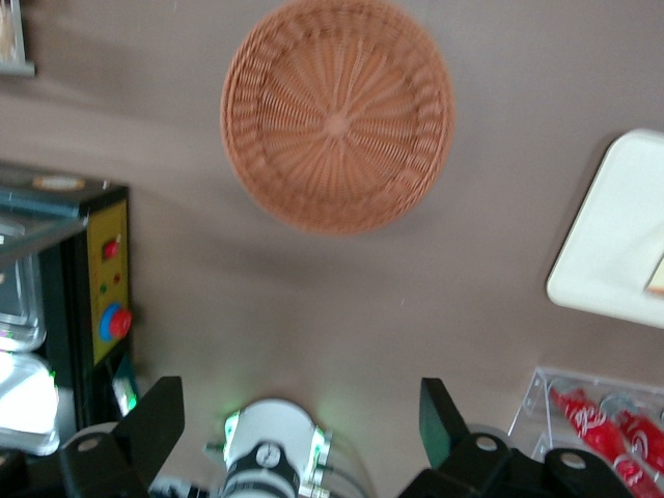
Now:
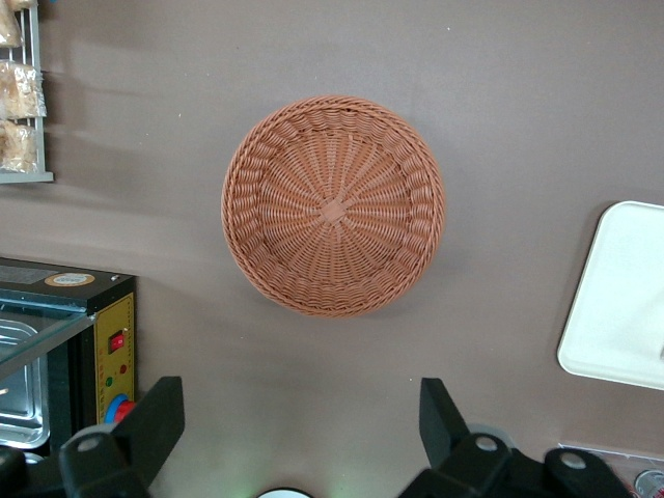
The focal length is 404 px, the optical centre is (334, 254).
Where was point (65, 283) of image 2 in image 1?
[54, 187]
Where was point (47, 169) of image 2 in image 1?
[27, 60]
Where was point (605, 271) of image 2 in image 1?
[605, 203]
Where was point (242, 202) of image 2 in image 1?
[242, 109]
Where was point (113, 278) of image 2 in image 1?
[104, 185]
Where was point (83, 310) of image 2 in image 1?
[75, 214]
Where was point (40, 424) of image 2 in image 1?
[36, 327]
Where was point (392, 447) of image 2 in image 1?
[379, 365]
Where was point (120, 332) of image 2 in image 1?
[114, 241]
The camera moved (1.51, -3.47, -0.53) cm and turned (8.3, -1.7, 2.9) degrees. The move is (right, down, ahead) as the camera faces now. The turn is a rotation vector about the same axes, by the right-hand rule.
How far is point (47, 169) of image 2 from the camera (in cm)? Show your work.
Match in image 1: (27, 60)
Lens distortion: small
Without the rotation = (27, 60) rotated by (-8.3, 1.7, -2.9) degrees = (54, 145)
Shift in y = 145 - 169 = -24 px
Pixels from centre = 145 - 254 = -109 px
Depth = (focal length × move down - pixels from centre × move ahead) / shift = (404 × (-3.47) - (-109) × (-0.53)) / (-24) = (-1401.88 - 57.77) / (-24) = -1459.65 / (-24) = 60.8 cm
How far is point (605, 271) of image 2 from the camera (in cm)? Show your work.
Match in image 1: (605, 203)
Lens distortion: small
Without the rotation = (605, 203) rotated by (-8.3, 1.7, -2.9) degrees = (618, 247)
Shift in y = 247 - 271 = -24 px
Pixels from centre = 247 - 254 = -7 px
Depth = (focal length × move down - pixels from centre × move ahead) / shift = (404 × (-3.47) - (-7) × (-0.53)) / (-24) = (-1401.88 - 3.71) / (-24) = -1405.59 / (-24) = 58.6 cm
